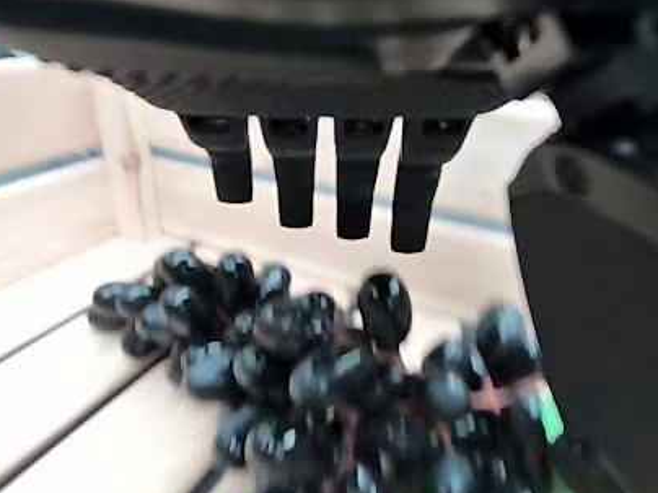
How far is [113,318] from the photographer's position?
28.4cm

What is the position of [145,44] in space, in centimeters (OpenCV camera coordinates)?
(-2.1, -2.3, 5.6)

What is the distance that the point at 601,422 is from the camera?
0.095 metres

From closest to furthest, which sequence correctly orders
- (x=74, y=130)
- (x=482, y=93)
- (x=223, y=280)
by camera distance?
(x=482, y=93), (x=223, y=280), (x=74, y=130)

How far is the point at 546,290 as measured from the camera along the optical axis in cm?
8.7

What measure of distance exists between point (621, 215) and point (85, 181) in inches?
14.47

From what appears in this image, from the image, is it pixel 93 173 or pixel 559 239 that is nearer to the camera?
pixel 559 239

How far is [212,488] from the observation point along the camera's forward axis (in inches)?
7.75

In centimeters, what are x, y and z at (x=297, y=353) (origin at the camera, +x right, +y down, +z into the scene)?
(-1.3, 4.3, 19.4)

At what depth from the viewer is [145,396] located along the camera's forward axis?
0.241m

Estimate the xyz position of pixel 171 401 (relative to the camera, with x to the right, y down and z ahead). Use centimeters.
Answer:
(-7.8, 7.6, 23.8)

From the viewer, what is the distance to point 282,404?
0.634ft

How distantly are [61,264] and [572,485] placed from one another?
354 mm

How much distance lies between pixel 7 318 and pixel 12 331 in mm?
15

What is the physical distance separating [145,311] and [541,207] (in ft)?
0.758

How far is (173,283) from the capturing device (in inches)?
10.14

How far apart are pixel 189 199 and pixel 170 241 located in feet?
0.139

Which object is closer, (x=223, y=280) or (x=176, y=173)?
(x=223, y=280)

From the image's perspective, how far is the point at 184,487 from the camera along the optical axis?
0.197 meters

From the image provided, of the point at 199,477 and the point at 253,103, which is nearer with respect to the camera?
the point at 253,103

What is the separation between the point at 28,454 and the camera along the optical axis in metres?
0.208

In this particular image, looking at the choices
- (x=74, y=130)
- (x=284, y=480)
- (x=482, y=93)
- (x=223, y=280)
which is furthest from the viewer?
(x=74, y=130)

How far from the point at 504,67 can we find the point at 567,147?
0.049 ft
